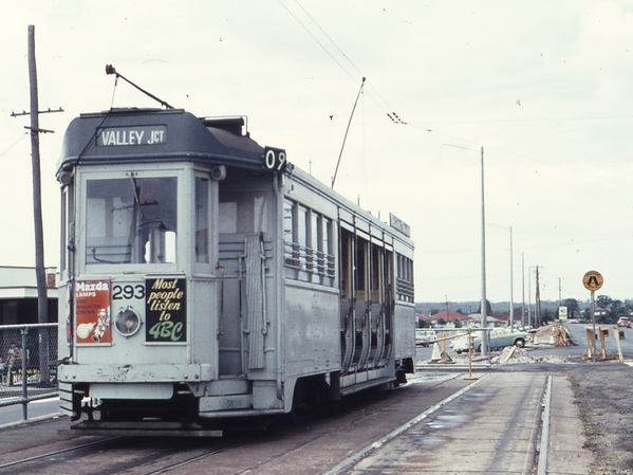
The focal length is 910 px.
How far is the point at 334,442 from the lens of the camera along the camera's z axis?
1103 centimetres

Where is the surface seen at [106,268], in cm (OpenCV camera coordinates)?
(-242, 35, 1035)

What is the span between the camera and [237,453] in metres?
10.2

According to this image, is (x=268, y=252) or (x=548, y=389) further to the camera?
(x=548, y=389)

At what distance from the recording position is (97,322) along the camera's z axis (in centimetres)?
1028

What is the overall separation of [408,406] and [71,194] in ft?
25.4

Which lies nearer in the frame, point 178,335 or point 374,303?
point 178,335

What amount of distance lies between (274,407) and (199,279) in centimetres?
178

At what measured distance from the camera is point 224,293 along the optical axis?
1092cm

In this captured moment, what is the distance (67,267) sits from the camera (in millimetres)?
10958

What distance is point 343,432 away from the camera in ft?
40.0

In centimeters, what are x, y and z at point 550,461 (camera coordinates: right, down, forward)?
(241, 231, 939)

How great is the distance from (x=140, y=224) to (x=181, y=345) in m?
1.48

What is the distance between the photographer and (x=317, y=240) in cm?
1278

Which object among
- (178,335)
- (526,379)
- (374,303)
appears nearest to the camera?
(178,335)

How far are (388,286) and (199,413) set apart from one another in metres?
8.09

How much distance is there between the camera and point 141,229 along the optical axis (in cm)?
1041

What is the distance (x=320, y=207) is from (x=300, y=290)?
65.8 inches

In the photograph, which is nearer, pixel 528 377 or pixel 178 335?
pixel 178 335

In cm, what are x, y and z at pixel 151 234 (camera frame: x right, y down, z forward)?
(-190, -4, 1041)

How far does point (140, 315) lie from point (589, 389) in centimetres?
1235

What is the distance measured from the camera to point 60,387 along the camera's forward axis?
35.5 ft

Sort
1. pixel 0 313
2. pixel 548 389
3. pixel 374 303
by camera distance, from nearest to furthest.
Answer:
pixel 374 303 < pixel 548 389 < pixel 0 313
